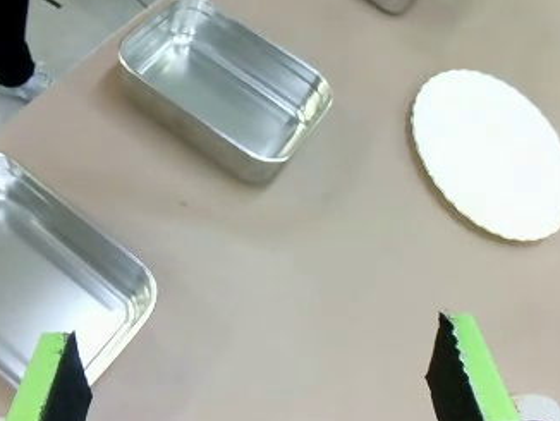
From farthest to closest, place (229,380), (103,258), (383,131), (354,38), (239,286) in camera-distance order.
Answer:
1. (354,38)
2. (383,131)
3. (239,286)
4. (229,380)
5. (103,258)

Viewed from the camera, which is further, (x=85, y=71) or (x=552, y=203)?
(x=552, y=203)

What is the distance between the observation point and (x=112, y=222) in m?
0.506

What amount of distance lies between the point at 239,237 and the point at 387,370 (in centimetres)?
17.4

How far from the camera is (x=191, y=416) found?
1.496 ft

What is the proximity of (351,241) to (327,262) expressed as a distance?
0.035 m

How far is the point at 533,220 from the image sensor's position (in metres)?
0.656

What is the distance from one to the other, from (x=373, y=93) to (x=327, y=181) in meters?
0.139

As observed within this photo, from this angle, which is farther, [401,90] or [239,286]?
[401,90]

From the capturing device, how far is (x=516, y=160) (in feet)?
2.290

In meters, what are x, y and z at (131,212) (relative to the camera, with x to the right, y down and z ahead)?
(-0.125, 0.002, 0.516)

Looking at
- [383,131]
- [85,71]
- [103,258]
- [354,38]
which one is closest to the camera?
[103,258]

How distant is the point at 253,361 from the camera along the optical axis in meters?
0.494

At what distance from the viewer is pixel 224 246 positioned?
0.532 m

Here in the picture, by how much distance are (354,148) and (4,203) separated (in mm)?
345

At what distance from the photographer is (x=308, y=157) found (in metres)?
0.606

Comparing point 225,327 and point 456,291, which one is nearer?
point 225,327

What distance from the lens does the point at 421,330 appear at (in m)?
0.559

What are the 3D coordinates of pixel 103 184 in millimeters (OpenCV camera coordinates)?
(-150, -21, 518)

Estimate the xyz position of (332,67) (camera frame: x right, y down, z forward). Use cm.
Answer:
(5.9, -15.6, 67.3)

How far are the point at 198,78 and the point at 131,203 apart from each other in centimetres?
15.4

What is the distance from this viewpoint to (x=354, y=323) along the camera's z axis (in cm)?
53.9

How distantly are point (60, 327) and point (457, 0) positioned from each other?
2.218 ft
